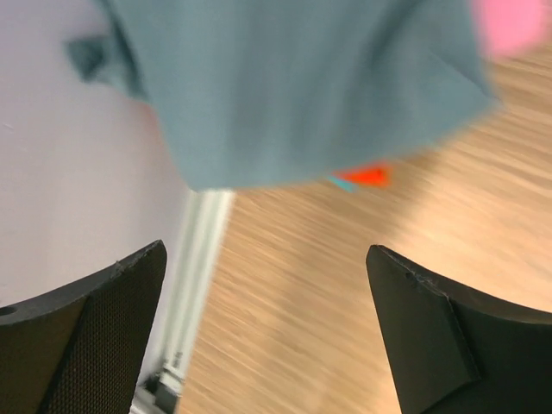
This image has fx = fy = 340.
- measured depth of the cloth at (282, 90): 0.19 m
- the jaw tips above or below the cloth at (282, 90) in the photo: below
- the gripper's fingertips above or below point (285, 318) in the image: above
